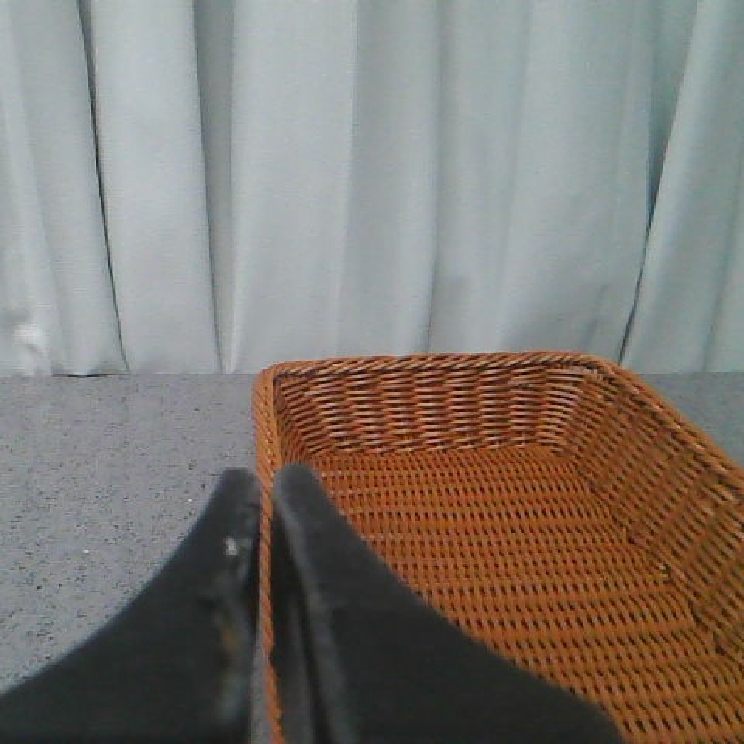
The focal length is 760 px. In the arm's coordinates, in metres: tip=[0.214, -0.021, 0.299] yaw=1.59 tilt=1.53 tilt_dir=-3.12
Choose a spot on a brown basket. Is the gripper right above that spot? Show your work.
Brown basket: at (537, 495)
Going straight down, the gripper lands: below the image
Offset right in the image ~ 0.177 m
Offset up in the image ~ 0.295 m
Image right, in the arm's axes = (cos(yaw), sin(yaw)) = (cos(1.59), sin(1.59)) = (-0.019, 1.000)
Image up, in the arm's axes = (-sin(yaw), cos(yaw)) = (-1.000, -0.019)
Move = offset right * image right + offset up * image up = 0.177 * (-0.019, 1.000) + 0.295 * (-1.000, -0.019) = (-0.298, 0.171) m
Target = tip + move = (0.214, -0.021) + (-0.298, 0.171) = (-0.084, 0.150) m
Length of the move = sqrt((-0.298)**2 + 0.171**2) = 0.344 m
Lined up (within 0.02 m)? 0.344 >= 0.02, so no
